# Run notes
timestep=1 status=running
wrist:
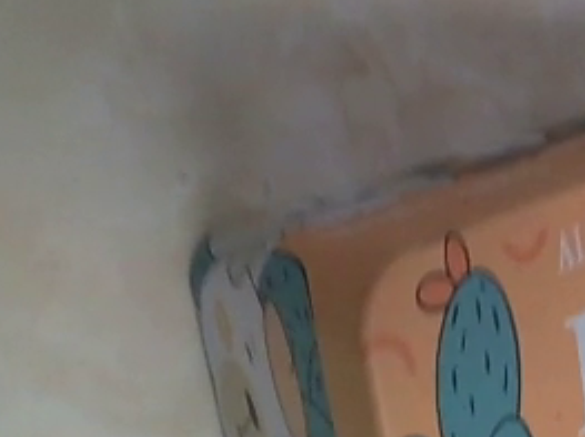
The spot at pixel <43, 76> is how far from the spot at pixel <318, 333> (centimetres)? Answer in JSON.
{"estimate_cm": 8.2}
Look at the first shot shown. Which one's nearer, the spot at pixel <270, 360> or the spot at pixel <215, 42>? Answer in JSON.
{"estimate": "spot at pixel <270, 360>"}
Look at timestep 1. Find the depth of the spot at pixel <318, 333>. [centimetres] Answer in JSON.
{"estimate_cm": 15.5}
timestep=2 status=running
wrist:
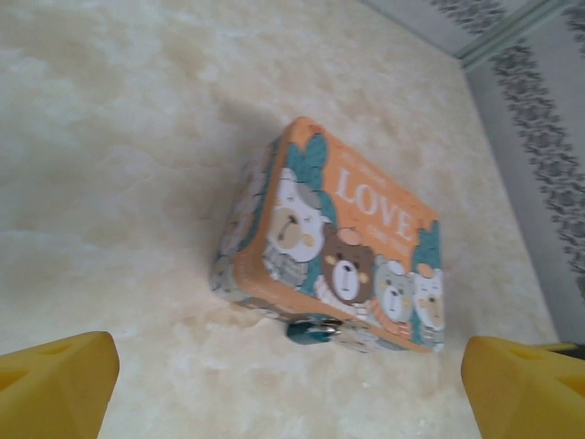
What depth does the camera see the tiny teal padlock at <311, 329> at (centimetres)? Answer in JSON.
{"estimate_cm": 26.1}
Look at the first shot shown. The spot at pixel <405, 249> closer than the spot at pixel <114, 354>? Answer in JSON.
{"estimate": true}
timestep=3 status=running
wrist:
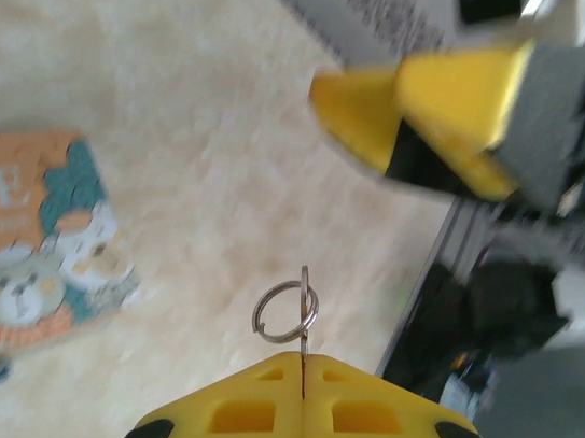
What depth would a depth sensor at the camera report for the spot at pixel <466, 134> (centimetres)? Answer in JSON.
{"estimate_cm": 13.5}
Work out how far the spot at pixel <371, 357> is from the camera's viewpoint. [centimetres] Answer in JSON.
{"estimate_cm": 43.5}
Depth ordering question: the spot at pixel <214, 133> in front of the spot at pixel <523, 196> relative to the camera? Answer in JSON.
{"estimate": false}
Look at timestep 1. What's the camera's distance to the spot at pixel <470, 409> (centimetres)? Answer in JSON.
{"estimate_cm": 15.5}
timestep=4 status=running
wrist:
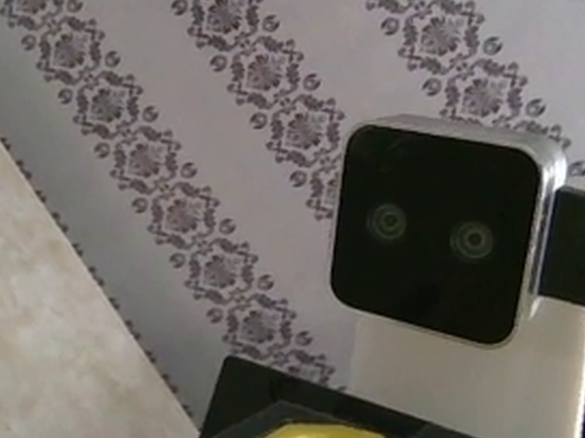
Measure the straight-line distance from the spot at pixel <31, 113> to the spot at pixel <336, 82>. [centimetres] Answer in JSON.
{"estimate_cm": 27.9}
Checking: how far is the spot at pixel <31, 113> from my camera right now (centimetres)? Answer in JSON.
{"estimate_cm": 75.4}
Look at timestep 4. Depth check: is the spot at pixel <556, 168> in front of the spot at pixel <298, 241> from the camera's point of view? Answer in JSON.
{"estimate": true}
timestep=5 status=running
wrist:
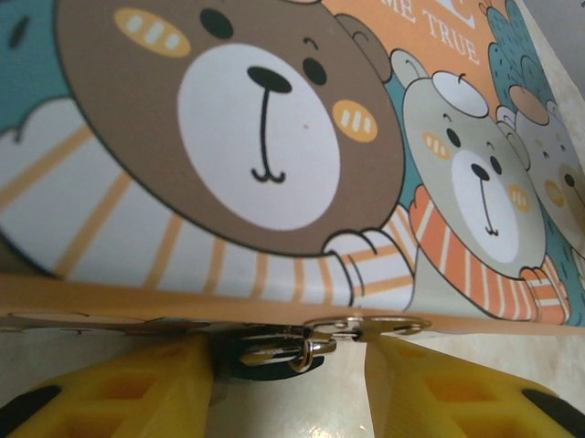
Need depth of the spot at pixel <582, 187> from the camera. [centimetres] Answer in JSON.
{"estimate_cm": 10.1}
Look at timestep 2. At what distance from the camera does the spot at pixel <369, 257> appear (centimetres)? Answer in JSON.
{"estimate_cm": 25.5}
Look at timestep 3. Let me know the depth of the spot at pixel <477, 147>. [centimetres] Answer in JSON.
{"estimate_cm": 13.6}
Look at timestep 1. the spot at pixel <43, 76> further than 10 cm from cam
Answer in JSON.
{"estimate": true}
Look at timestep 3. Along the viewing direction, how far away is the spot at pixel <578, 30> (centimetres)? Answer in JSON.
{"estimate_cm": 18.1}
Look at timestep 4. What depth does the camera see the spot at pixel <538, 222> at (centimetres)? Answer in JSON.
{"estimate_cm": 16.6}
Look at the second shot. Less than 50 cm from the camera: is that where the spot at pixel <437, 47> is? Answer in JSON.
{"estimate": false}
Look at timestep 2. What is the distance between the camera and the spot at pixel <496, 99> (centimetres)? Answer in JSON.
{"estimate_cm": 74.5}
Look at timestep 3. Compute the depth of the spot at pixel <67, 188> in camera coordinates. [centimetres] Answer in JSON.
{"estimate_cm": 27.1}
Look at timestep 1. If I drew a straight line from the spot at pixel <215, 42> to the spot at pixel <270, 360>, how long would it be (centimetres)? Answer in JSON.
{"estimate_cm": 7.6}
